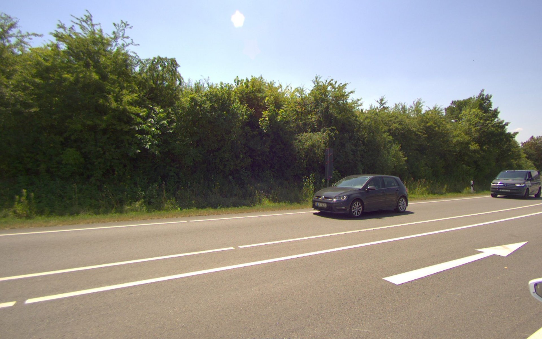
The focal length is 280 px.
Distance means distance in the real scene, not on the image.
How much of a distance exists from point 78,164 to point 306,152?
11.8 m

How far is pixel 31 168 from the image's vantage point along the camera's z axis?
10906mm

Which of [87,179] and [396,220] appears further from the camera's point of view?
[87,179]

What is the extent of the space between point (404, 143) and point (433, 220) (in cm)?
1702

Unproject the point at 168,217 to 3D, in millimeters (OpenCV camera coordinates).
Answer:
(-3187, 1359, 8462)

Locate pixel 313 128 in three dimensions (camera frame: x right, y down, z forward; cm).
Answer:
(301, -312, 2076)

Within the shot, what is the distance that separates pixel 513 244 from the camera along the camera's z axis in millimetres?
5897

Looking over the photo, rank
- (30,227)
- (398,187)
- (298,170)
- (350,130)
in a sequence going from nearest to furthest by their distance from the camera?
1. (30,227)
2. (398,187)
3. (298,170)
4. (350,130)

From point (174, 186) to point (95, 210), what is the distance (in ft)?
11.3

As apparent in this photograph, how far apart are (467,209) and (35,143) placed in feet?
57.0

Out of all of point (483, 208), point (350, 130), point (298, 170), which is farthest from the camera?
point (350, 130)

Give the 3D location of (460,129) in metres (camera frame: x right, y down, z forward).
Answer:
(19.86, -4.25, 29.47)

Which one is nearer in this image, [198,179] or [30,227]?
[30,227]

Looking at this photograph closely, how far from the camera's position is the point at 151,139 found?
11310 millimetres

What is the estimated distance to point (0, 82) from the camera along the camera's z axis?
10198 millimetres

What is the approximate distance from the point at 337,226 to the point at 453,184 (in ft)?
73.2

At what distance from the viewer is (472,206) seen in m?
12.5

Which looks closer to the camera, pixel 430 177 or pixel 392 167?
pixel 392 167

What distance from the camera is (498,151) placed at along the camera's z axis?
3659 centimetres

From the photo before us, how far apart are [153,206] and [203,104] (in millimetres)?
4856

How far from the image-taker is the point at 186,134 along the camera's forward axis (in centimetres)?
1325

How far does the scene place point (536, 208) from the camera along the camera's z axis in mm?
11975

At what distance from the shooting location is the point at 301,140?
1739 cm
